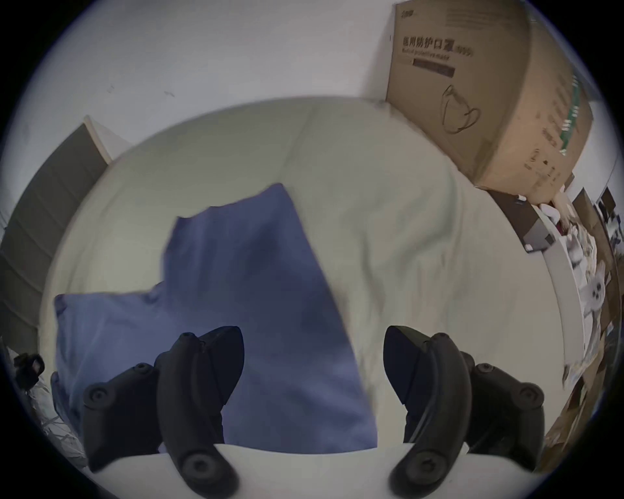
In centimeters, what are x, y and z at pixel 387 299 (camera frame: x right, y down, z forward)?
(7.0, 4.5, 15.8)

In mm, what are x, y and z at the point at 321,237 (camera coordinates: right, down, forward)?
(11, -13, 194)

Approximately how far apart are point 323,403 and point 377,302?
0.322 ft

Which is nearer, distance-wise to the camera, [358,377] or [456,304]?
[358,377]

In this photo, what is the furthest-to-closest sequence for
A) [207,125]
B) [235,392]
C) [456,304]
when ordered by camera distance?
[207,125]
[456,304]
[235,392]

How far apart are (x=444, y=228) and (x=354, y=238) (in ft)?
0.430

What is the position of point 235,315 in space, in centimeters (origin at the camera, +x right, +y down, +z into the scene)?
(-6.9, 5.9, 15.1)

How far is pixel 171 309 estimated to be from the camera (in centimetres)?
15.2

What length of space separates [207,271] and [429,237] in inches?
10.05

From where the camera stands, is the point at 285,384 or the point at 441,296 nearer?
the point at 285,384

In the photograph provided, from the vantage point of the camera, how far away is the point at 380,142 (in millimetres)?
320

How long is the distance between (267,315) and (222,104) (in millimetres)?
833

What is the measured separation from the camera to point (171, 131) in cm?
47.9

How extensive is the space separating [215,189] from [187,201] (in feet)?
0.165

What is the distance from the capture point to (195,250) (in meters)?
0.189

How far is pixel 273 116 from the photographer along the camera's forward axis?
1.363 feet

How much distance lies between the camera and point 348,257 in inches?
7.14

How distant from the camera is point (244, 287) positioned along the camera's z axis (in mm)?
165

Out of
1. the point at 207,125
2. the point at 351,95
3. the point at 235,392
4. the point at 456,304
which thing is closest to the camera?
the point at 235,392

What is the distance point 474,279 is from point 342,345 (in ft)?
0.580

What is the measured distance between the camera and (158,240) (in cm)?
19.9

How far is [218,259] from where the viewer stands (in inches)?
7.19

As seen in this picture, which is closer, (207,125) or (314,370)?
(314,370)
